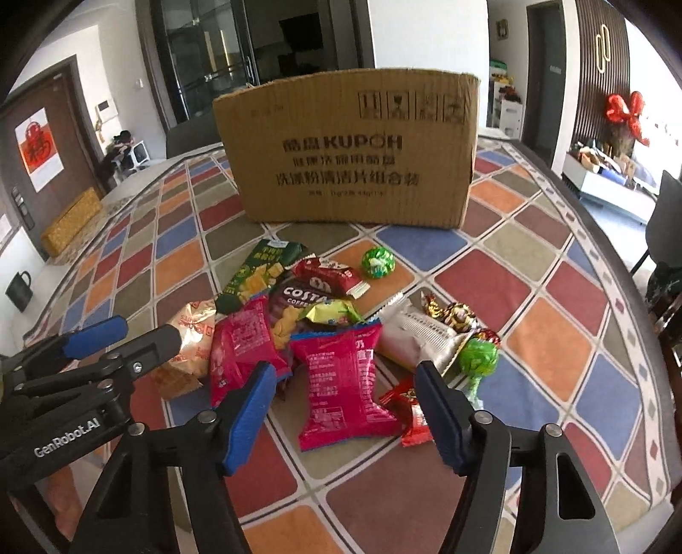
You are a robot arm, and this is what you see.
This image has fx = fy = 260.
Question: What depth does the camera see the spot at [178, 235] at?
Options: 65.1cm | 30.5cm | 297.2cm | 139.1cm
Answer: 30.5cm

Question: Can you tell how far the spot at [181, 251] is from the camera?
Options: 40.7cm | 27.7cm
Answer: 27.7cm

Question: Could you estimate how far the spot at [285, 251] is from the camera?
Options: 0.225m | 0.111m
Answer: 0.225m

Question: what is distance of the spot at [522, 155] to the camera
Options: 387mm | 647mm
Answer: 387mm

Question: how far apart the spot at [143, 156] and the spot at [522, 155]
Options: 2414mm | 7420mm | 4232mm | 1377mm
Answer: 2414mm

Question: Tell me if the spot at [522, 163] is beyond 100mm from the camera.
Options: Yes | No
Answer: Yes

